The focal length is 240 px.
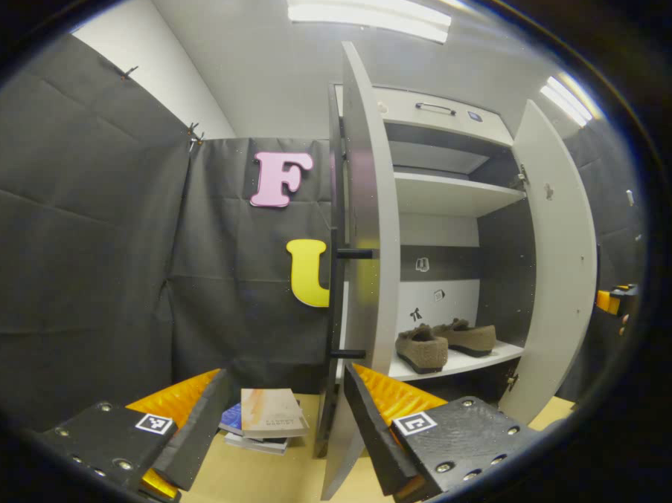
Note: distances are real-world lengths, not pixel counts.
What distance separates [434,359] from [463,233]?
1.635 ft

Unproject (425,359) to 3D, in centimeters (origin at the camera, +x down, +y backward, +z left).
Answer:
(23.3, -40.2, -18.7)

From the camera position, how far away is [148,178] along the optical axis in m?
0.722

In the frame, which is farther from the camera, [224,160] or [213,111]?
[213,111]

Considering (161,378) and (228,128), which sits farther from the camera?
(228,128)

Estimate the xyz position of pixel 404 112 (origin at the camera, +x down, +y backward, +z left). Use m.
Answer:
(-0.384, -0.484, -0.194)

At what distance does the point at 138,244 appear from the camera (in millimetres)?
661

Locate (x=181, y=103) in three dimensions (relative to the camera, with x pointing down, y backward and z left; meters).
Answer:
(-1.355, -1.221, 1.114)

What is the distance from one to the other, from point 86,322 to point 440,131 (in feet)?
3.956

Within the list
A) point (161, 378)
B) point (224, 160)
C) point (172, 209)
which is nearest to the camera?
point (161, 378)

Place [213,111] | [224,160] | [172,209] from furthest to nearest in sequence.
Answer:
[213,111] → [224,160] → [172,209]

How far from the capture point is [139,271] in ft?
2.142

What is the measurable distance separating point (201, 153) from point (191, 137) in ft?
0.548

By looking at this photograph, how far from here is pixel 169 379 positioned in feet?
2.189

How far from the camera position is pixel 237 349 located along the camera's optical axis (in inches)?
34.08

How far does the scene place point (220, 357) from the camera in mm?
826

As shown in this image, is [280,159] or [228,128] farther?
[228,128]

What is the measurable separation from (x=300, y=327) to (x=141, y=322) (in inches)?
25.51

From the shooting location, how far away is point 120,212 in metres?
0.577

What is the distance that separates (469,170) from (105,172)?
4.274ft

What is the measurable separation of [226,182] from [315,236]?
0.538 meters

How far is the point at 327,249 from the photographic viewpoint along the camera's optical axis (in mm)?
1036

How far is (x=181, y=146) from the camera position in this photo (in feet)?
3.093
